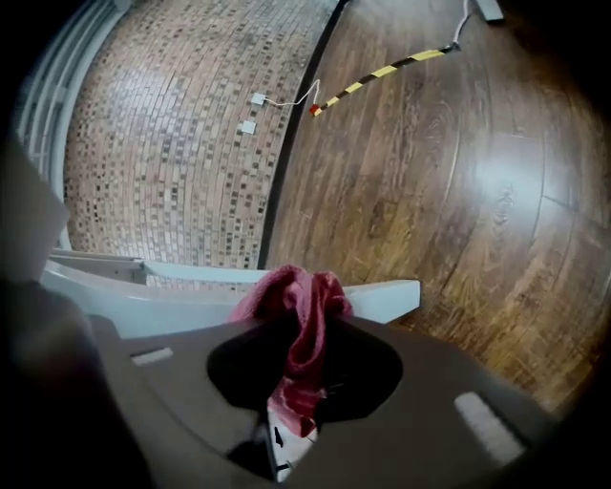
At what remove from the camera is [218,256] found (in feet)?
3.96

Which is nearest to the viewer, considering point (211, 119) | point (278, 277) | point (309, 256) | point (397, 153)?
point (278, 277)

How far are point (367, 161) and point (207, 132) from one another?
3.861 feet

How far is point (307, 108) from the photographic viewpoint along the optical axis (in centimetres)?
91.3

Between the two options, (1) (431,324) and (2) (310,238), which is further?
(2) (310,238)

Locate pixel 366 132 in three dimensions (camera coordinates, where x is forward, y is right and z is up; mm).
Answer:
(398, 187, 360)

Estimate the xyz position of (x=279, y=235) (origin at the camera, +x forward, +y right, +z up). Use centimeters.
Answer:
(112.7, -24.5, 3.8)

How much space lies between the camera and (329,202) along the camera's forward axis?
1.827ft

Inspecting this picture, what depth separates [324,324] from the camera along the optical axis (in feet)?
0.31

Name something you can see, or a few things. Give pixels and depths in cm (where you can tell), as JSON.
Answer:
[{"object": "brick wall", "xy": [171, 134]}, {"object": "yellow-black striped strip", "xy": [382, 72]}, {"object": "pale table leg", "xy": [382, 298], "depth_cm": 17.8}, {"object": "red cloth", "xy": [295, 294], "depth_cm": 10.6}]

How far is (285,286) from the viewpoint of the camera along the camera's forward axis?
110mm

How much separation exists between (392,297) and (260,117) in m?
1.37

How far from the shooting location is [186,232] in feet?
3.32

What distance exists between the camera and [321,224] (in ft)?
1.95

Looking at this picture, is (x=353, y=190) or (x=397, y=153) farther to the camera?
(x=353, y=190)

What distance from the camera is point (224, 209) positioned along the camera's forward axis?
1088 mm

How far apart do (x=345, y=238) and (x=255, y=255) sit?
1122 mm

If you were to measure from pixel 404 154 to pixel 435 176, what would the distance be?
0.345 feet
